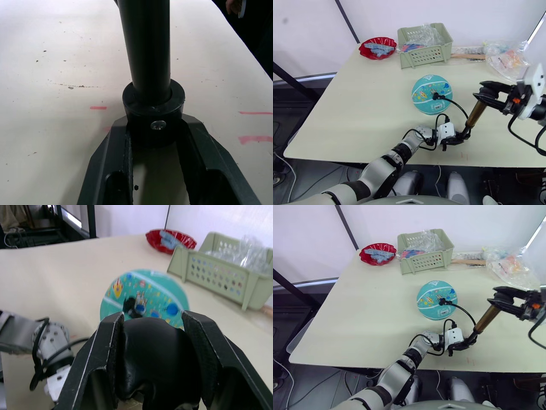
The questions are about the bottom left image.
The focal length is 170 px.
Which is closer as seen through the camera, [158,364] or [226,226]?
[158,364]

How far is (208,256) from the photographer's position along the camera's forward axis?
1.614 feet

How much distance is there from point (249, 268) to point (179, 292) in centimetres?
31.1

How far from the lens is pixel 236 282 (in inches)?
18.45

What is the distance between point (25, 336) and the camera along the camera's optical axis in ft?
0.899

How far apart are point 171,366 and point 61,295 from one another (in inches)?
18.73

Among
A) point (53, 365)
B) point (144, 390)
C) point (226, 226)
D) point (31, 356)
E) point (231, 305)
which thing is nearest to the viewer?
point (144, 390)

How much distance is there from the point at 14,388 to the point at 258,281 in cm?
58.4

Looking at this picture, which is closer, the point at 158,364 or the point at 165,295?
the point at 158,364

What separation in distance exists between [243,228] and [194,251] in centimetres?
35.0

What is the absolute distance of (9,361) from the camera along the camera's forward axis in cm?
32.1

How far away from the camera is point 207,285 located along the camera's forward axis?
529mm

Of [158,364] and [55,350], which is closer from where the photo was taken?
[158,364]

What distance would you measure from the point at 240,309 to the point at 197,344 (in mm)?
503

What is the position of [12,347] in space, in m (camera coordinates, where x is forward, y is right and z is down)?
(0.269, -0.203, 0.069)

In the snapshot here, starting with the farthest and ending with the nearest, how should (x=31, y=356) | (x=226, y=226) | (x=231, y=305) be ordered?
1. (x=226, y=226)
2. (x=231, y=305)
3. (x=31, y=356)

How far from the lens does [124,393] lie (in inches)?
2.45

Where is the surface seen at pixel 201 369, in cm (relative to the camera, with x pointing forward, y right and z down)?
(6.7, 2.6, 2.6)

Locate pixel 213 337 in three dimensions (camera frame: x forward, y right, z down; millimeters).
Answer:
(63, 29, 12)

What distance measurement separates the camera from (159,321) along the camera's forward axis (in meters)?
0.086

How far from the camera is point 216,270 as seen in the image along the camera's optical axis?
1.616ft

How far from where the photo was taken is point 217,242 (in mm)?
670

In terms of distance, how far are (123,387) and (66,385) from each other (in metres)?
0.021
